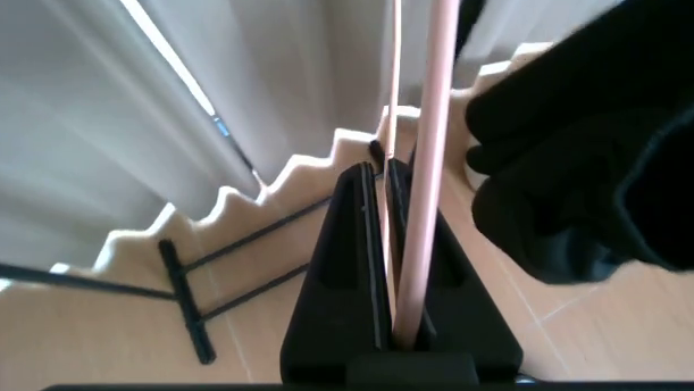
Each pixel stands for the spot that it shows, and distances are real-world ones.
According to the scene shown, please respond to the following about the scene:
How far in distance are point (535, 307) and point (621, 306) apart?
0.874ft

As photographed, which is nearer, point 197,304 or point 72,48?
point 72,48

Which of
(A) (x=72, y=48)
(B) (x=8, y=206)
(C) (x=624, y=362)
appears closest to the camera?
(A) (x=72, y=48)

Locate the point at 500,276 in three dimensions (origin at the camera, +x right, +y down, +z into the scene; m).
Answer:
(0.486, 0.257, 1.160)

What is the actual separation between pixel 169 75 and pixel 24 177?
1.159 ft

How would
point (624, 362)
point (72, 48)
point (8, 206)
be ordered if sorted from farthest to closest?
point (624, 362)
point (8, 206)
point (72, 48)

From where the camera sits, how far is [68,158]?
0.74 m

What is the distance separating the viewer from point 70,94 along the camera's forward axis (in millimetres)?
623

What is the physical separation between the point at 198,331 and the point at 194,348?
0.159 ft

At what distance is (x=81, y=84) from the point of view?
617 mm

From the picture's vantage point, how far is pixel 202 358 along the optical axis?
3.559 ft

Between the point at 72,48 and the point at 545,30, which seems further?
the point at 545,30

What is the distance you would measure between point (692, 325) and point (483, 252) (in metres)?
0.64

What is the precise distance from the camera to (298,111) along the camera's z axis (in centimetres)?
101.5

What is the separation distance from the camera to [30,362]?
1.12 meters

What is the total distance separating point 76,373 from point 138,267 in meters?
0.34

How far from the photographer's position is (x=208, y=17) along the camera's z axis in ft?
2.10

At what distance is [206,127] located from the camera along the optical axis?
863 mm

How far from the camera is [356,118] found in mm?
1189

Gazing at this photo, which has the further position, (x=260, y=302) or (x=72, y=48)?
(x=260, y=302)

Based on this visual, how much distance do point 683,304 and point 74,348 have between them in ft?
6.13

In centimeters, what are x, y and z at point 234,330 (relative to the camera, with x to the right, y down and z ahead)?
(-34.2, 41.1, 112.9)

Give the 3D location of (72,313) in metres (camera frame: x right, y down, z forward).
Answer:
(-0.866, 0.371, 1.163)
